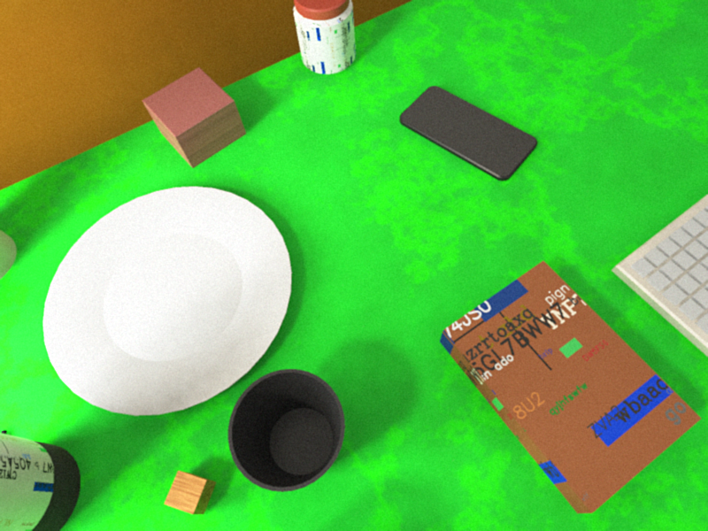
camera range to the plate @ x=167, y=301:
51.9 centimeters
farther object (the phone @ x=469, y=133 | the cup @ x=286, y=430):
the phone
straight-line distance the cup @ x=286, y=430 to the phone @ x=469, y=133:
40.1 centimeters
